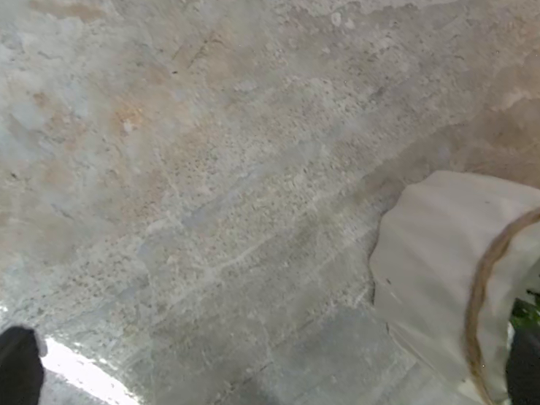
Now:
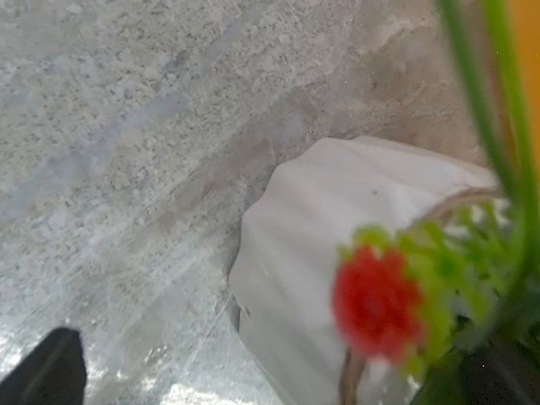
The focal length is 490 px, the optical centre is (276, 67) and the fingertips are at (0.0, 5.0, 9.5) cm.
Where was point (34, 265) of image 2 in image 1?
[281, 205]
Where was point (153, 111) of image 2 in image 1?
[360, 122]
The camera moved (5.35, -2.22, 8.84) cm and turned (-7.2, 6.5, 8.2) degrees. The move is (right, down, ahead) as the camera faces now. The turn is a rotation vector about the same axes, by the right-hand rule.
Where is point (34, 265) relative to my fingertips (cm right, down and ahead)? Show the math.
In image 1: (281, 205)
Lens distortion: small
With the camera's turn undone = (281, 205) rotated by (7.2, -6.5, -8.2) degrees = (241, 143)
Shift in x = 241 - 34 = 207 px
Pixels from centre = 241 - 276 = -35 px
Depth = (focal length * move right - pixels from centre * move ahead) / shift = (490 * 5.35 - (-35) * 8.84) / 207 = (2621.5 - (-309.4)) / 207 = 2930.9 / 207 = 14.2 cm
Right of the camera ~ -7.0 cm
Down from the camera ~ 5.4 cm
From the fingertips = (right, down, depth) - fingertips = (-7.0, 5.4, 14.2) - (0.0, 5.0, 9.5) = (-7.0, 0.4, 4.7) cm
Would the fingertips close on that exact spot? no
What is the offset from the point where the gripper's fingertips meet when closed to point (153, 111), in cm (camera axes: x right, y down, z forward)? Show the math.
In image 1: (360, 122)
Lens distortion: small
With the camera's turn undone = (360, 122) rotated by (7.2, -6.5, -8.2) degrees = (306, 52)
Shift in x = 306 - 153 = 153 px
Pixels from centre = 306 - 276 = 30 px
Depth = (focal length * move right - pixels from centre * move ahead) / shift = (490 * 5.35 - 30 * 8.84) / 153 = (2621.5 - 265.2) / 153 = 2356.3 / 153 = 15.4 cm
Right of the camera = (x - centre x) * depth / focal length = (153 - 276) * 15.4 / 490 = -3.9 cm
Down from the camera = (y - centre y) * depth / focal length = (111 - 67) * 15.4 / 490 = 1.4 cm
From the fingertips = (right, down, depth) - fingertips = (-3.9, 1.4, 15.4) - (0.0, 5.0, 9.5) = (-3.9, -3.6, 5.9) cm
Would the fingertips close on that exact spot? no
